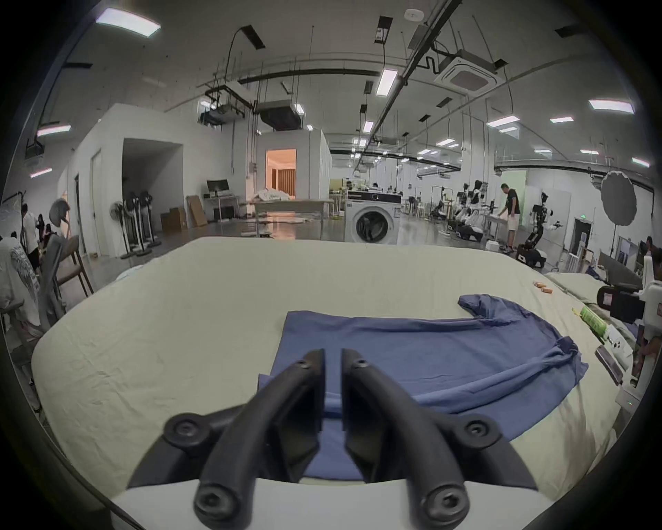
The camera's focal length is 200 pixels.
distance from camera to point (295, 310)? -> 0.43m.
Which one is farther, camera-wise: point (181, 320) or point (304, 183)? -> Point (304, 183).
how far between point (240, 131) and point (273, 297) -> 7.02m.
Point (369, 160) closer than point (230, 208)? -> No.
Is point (273, 297) nearer than 0.2m to the camera or not? -> No.
In this photo, does point (240, 131) lie less than 11m from the point the shot was taken from? -> Yes.
Using depth, how far is point (304, 183) from point (230, 208)? -> 2.65m.
